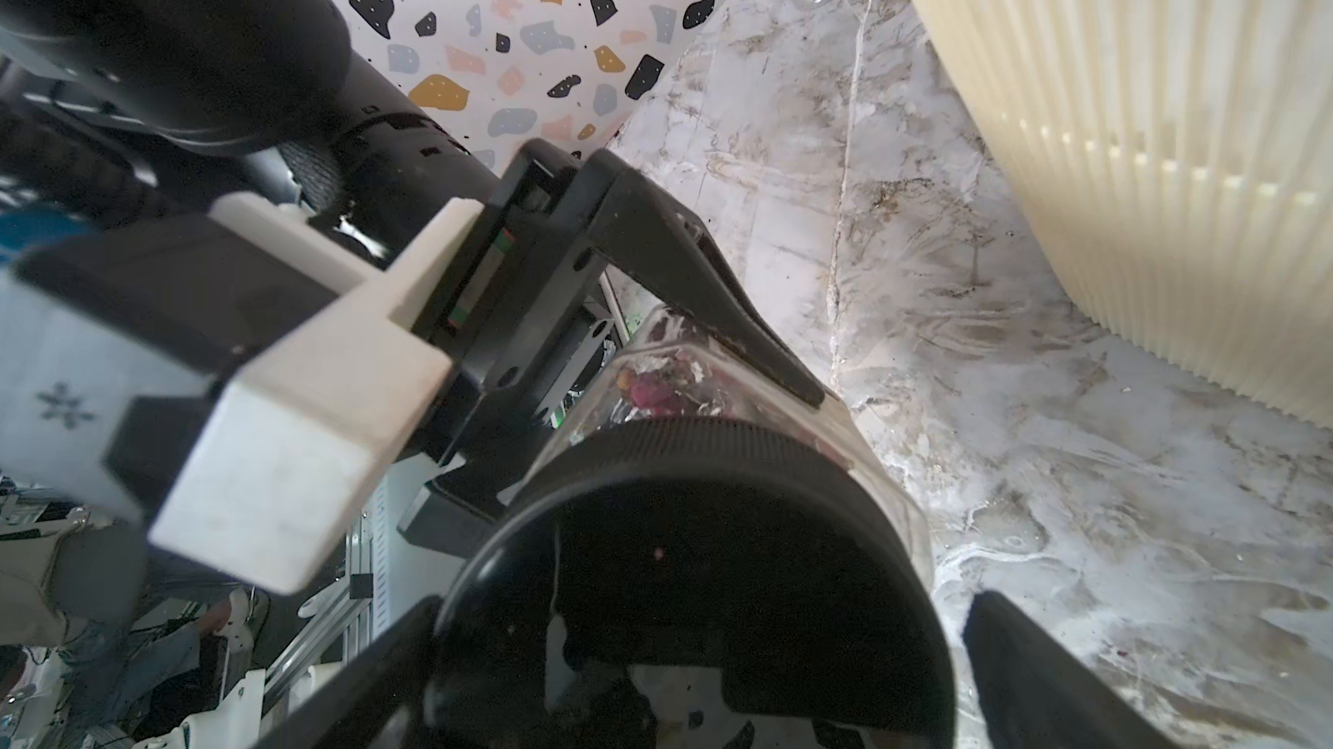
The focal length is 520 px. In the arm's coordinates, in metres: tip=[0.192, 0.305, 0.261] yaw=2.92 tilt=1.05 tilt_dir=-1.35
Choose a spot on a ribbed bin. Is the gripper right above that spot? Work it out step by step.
Ribbed bin: at (1201, 32)
Spot straight below the gripper: (716, 621)
Offset right in the picture ≈ 0.091 m
Offset up in the picture ≈ 0.076 m
Picture right, in the arm's axes = (cos(yaw), sin(yaw)) = (cos(2.92), sin(2.92)) = (-0.976, 0.220)
Picture up, in the arm's axes = (-sin(yaw), cos(yaw)) = (-0.220, -0.976)
Move = offset right × picture right + offset up × picture up = 0.091 × (-0.976, 0.220) + 0.076 × (-0.220, -0.976) = (-0.106, -0.054) m
Target = tip + move = (0.192, 0.305) + (-0.106, -0.054) = (0.086, 0.251) m
Distance to move = √((-0.106)² + (-0.054)²) = 0.119 m
Lined up (within 0.02 m)? 0.119 ≥ 0.02, so no
